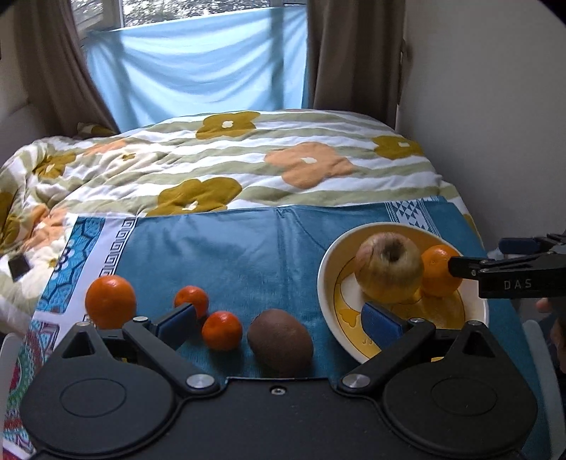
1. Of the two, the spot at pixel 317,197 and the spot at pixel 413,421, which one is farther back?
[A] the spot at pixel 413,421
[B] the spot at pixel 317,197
B
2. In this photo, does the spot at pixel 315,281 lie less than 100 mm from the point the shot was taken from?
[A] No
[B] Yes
A
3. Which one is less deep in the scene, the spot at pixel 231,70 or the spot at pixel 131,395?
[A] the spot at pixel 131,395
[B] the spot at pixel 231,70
A
